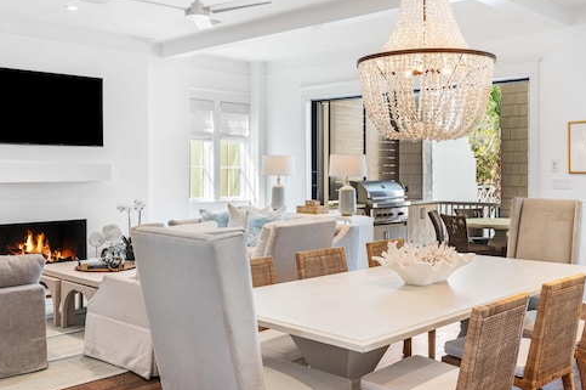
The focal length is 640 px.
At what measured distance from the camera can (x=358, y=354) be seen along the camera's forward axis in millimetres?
2683

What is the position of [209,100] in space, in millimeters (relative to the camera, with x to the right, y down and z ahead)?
(-1101, -1245, 8431)

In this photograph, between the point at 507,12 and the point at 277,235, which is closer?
the point at 277,235

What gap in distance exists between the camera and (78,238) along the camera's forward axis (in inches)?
275

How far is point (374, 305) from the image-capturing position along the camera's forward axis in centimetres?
269

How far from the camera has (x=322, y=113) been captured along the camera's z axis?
876 cm

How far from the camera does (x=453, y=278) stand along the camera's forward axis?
131 inches

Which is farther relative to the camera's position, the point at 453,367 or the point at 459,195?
the point at 459,195

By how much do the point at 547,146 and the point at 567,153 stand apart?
20 centimetres

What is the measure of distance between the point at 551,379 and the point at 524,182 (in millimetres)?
6550

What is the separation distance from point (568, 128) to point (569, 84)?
411 mm

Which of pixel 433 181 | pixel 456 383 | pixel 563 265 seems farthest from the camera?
pixel 433 181

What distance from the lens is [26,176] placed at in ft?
21.0

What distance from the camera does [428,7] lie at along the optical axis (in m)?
3.07

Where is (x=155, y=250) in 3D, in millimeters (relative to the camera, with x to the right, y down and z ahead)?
(-486, 197, 2287)

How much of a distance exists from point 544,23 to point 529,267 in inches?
130

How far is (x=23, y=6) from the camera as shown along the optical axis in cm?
594

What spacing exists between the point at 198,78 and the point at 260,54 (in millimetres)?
857

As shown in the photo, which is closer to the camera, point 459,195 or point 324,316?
point 324,316

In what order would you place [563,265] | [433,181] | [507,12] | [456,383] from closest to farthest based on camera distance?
1. [456,383]
2. [563,265]
3. [507,12]
4. [433,181]

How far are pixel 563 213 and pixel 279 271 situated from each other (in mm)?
1937

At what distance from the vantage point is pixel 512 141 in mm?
9107

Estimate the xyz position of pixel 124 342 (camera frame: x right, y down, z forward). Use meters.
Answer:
(-1.04, 0.90, 3.99)
